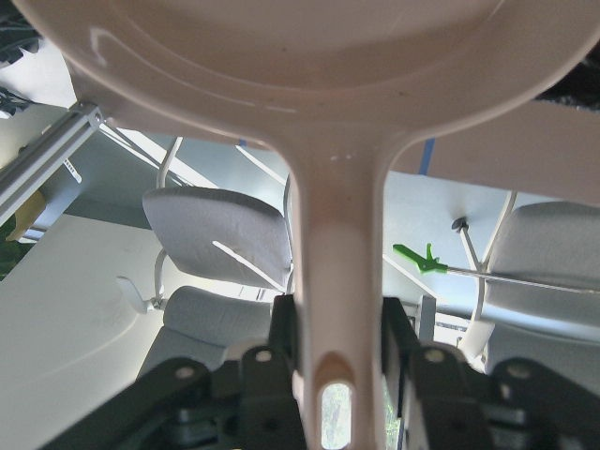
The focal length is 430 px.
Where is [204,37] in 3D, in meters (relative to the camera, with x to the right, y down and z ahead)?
(-0.041, -0.076, 0.177)

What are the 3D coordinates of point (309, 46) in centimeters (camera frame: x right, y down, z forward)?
(0.2, -7.4, 18.0)

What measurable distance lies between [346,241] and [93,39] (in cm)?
11.0

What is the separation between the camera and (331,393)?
0.141 metres

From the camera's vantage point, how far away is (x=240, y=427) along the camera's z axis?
83 millimetres

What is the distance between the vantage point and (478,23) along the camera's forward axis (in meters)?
0.177

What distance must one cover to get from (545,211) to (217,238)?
890mm

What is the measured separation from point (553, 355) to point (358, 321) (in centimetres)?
121.8

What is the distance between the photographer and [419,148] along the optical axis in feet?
1.640

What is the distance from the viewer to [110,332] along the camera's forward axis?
5.491ft

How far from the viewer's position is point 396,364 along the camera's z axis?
121 millimetres

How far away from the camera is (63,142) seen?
1.979ft

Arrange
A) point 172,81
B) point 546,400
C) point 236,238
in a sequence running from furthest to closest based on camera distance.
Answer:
point 236,238 → point 172,81 → point 546,400

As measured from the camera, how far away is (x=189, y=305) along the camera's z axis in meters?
1.501

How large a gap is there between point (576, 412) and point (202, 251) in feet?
4.506

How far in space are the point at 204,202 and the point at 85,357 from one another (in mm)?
846

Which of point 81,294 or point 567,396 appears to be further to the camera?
point 81,294

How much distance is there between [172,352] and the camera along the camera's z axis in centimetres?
147.4

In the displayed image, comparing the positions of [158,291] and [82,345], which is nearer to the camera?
[158,291]

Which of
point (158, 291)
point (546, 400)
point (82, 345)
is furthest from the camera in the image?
point (82, 345)

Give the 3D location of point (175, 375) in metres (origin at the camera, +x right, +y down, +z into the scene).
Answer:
(-0.030, 0.035, 0.101)

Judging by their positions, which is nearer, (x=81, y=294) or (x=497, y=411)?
(x=497, y=411)

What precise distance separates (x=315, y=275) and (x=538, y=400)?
7.0 cm
